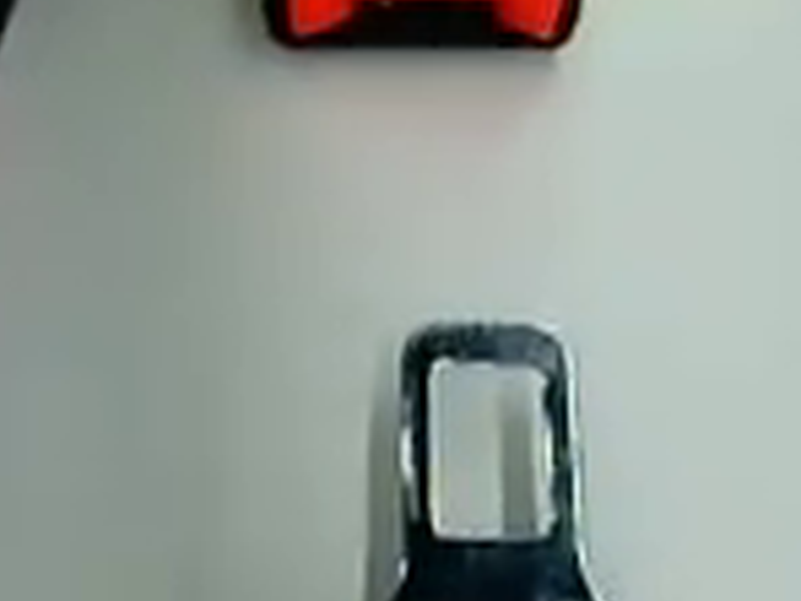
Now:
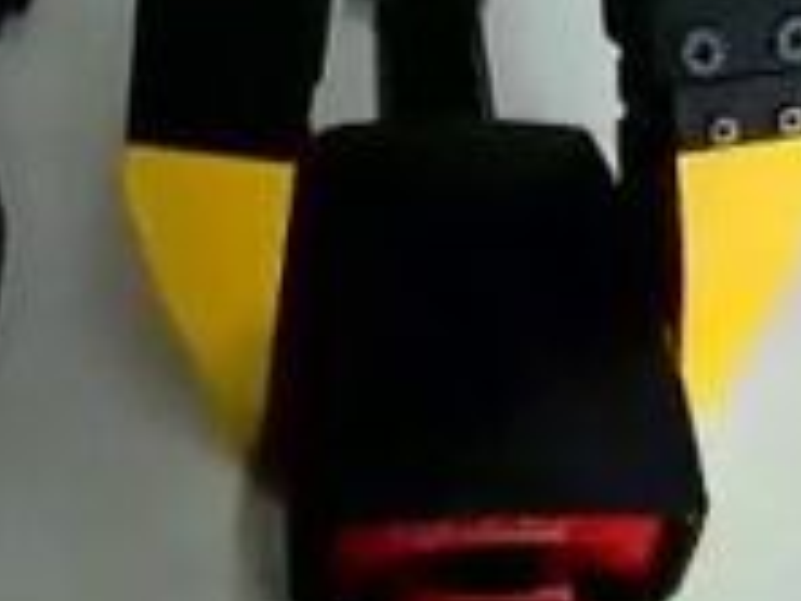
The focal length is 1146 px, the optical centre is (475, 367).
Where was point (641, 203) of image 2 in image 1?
out of view
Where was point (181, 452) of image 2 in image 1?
out of view
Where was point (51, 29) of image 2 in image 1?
out of view
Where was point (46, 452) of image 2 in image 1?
out of view
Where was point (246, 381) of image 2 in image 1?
out of view
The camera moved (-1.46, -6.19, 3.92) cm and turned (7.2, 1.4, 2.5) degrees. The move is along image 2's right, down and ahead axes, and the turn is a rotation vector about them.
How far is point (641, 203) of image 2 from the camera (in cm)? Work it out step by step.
Match in image 1: out of view, so can't triangulate
Depth by eye ≈ 14.9 cm
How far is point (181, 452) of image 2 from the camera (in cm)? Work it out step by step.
Match in image 1: out of view, so can't triangulate
Depth by eye ≈ 16.1 cm
